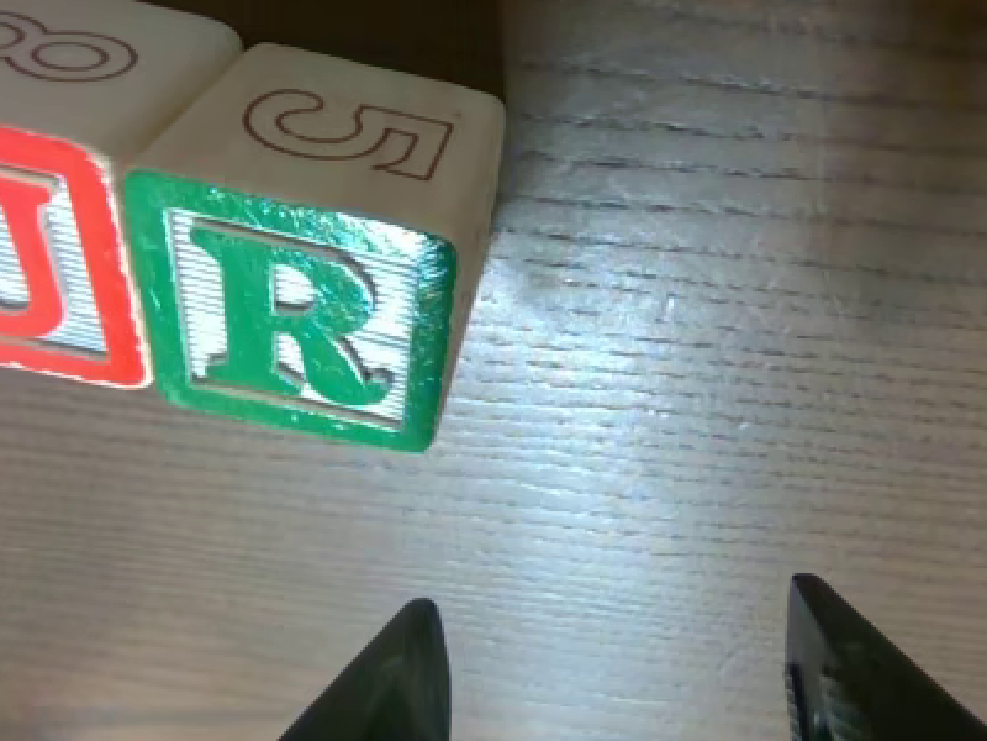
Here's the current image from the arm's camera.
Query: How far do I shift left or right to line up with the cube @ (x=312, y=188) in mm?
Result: left: 24
